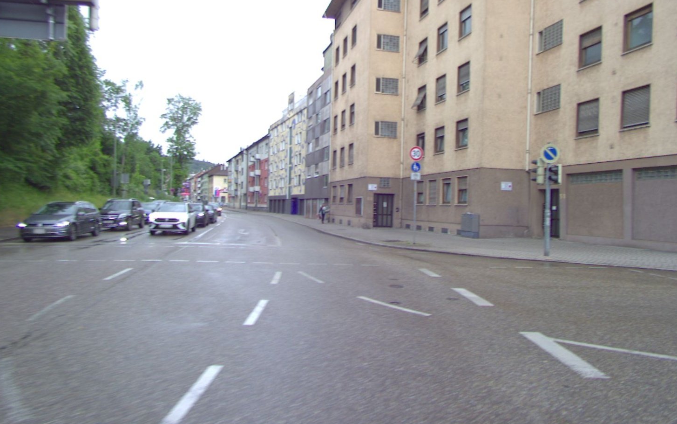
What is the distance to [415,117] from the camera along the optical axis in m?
30.3

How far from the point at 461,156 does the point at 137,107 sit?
164 feet

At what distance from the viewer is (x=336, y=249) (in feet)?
51.3

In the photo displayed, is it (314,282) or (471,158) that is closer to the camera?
(314,282)

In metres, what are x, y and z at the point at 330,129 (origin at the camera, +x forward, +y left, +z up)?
(40.34, 0.71, 6.93)

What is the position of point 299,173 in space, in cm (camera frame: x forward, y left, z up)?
(6218, 534, 498)

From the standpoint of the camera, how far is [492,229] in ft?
76.1

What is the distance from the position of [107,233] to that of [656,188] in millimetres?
21933

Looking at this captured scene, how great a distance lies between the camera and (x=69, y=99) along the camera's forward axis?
32.9 m

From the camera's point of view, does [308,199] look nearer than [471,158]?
No

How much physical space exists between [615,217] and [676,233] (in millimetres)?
2531

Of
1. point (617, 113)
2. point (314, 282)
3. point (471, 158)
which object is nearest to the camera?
point (314, 282)

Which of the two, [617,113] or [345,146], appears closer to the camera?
[617,113]

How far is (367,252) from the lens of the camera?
14984 mm

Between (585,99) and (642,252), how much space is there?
305 inches

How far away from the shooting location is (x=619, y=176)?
754 inches

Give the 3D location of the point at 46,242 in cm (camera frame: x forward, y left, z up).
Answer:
(1516, 993, -100)

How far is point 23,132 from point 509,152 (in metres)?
25.1

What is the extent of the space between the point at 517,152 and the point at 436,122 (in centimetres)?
559

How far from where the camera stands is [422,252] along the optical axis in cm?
1549

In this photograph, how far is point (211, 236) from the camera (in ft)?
63.0

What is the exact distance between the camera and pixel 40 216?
16285 millimetres

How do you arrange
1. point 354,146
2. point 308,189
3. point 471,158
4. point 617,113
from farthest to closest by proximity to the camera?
1. point 308,189
2. point 354,146
3. point 471,158
4. point 617,113
